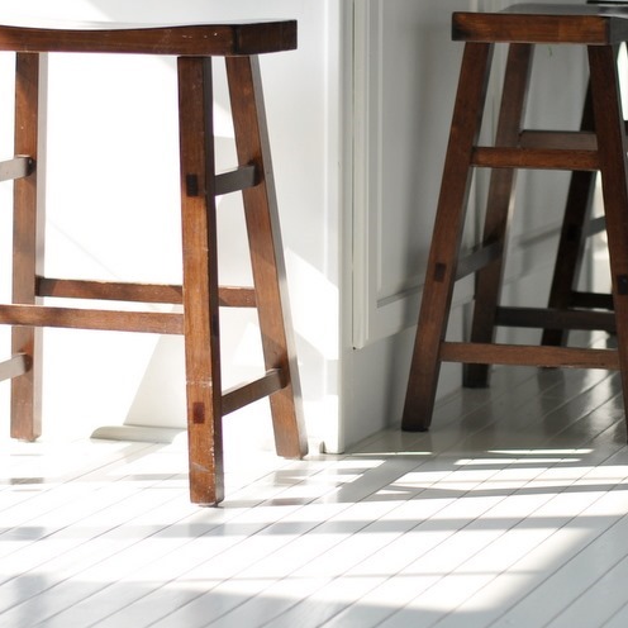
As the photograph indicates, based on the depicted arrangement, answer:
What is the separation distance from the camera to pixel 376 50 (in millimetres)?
4804

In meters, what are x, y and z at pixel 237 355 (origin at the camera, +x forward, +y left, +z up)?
(4.97, 0.14, -0.08)

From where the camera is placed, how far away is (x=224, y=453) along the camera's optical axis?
4.92m

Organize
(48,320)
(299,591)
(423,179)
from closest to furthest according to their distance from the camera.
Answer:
(299,591)
(48,320)
(423,179)

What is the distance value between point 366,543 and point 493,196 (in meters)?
1.71

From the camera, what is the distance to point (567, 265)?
590 centimetres

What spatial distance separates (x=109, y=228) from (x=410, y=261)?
0.62 metres

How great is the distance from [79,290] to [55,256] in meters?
0.36

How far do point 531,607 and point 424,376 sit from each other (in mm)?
1559

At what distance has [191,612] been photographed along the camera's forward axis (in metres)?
3.50

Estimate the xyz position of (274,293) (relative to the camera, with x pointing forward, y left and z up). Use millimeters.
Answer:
(4563, 69, 36)

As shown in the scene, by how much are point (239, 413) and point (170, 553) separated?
1078mm

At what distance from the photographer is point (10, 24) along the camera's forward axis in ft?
15.1

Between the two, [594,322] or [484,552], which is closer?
[484,552]

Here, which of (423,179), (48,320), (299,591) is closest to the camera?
(299,591)

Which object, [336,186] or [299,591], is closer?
[299,591]

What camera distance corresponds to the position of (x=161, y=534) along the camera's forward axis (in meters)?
4.05

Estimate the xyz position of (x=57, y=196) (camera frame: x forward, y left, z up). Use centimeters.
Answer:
(504, 49, 22)

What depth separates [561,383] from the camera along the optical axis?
5.85 m

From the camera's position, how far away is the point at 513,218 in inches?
234

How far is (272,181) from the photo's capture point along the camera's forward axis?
453cm

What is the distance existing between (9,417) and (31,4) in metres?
0.78

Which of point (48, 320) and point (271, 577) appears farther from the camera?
point (48, 320)
